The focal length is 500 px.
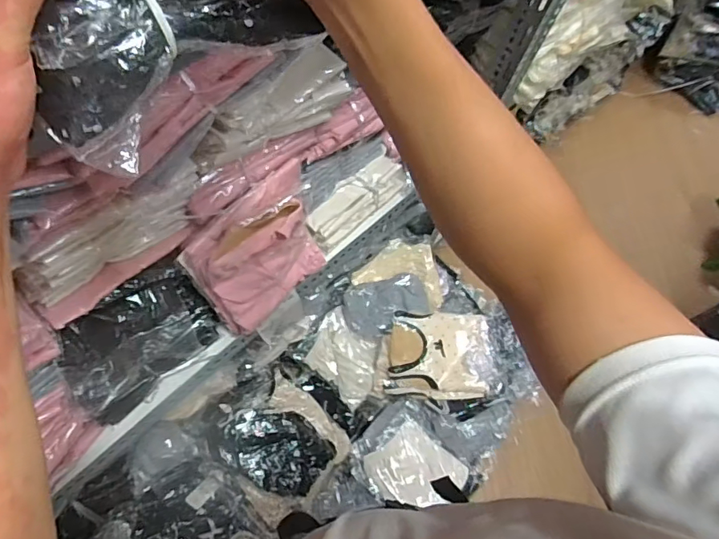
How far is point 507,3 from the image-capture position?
88.3 cm

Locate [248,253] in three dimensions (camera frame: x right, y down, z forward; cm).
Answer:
(-16.8, -2.4, 73.3)

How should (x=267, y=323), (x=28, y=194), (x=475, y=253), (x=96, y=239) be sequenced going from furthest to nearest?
(x=267, y=323) → (x=96, y=239) → (x=28, y=194) → (x=475, y=253)

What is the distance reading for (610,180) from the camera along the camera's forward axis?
6.209 ft

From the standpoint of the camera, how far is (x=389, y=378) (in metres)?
1.31

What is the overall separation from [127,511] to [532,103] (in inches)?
48.19

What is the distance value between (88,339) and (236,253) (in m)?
0.23

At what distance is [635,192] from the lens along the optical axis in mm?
1828

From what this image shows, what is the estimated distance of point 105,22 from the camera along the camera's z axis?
238 millimetres

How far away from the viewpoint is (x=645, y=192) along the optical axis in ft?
6.00

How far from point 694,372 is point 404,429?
110.5 centimetres

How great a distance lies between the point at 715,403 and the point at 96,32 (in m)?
0.35

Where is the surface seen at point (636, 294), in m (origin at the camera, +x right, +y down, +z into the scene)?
(0.167, 0.015, 0.317)

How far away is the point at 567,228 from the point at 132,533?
1078 mm

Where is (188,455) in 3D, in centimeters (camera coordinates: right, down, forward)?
(-39.5, 42.9, 110.8)

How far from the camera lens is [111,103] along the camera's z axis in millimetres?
254

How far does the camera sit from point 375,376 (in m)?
1.34

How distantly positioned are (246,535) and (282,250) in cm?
70.4

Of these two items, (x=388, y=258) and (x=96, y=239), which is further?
(x=388, y=258)

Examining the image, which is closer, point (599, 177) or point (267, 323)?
point (267, 323)

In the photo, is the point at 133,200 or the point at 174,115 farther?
the point at 133,200

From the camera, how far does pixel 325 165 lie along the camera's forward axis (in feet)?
2.91

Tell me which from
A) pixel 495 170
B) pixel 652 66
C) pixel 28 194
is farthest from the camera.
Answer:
pixel 652 66
